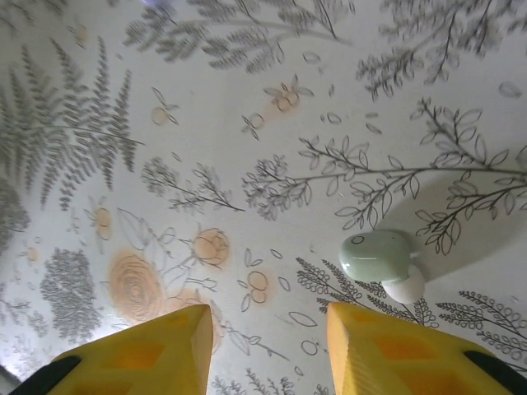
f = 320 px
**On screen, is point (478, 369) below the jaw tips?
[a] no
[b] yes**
[b] yes

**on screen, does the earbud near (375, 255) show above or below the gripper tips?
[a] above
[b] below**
[a] above

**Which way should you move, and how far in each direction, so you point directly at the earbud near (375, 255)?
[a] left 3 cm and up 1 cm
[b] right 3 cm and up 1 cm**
[b] right 3 cm and up 1 cm

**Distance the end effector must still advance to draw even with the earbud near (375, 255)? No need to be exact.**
1 cm.

